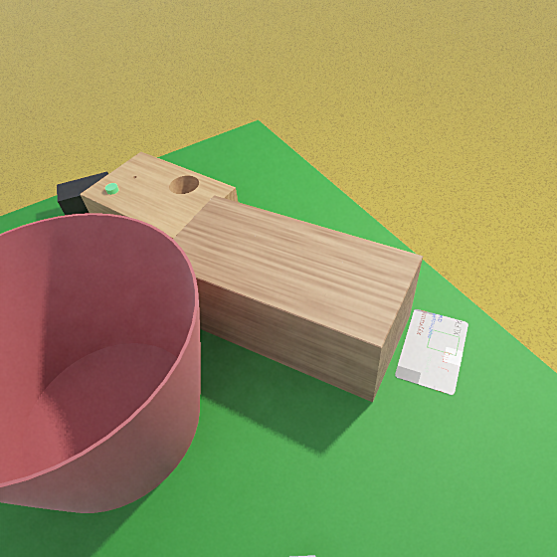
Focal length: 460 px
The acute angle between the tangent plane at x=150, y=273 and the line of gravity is 11°.
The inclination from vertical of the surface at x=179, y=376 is 10°.
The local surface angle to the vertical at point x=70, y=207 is 0°.
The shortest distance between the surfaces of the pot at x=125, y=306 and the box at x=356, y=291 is 0.7 inches.
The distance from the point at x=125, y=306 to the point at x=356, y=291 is 8.8 inches.
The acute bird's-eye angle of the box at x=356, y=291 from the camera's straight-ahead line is 57°.
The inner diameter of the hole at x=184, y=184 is 1.4 inches.
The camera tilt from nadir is 42°.
